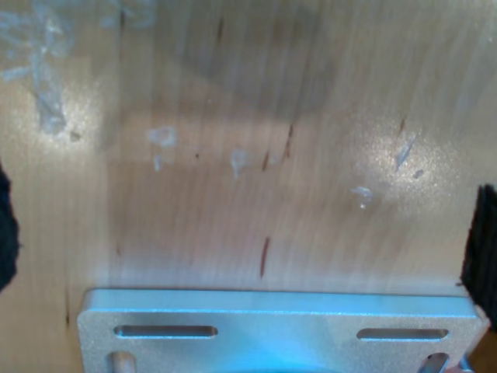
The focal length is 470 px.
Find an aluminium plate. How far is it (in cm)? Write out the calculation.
Pixel: (279, 329)
Edge pixels: (78, 330), (481, 330)
Size in pixels = 481 - 78 = 403 px
Actual size ≈ 13.0 cm
Distance from the camera = focal length · actual size / size in pixels = 470 · 13.0 / 403 = 15.2 cm
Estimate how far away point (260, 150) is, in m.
0.12
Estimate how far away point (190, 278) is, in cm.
14.6
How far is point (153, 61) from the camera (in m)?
0.11
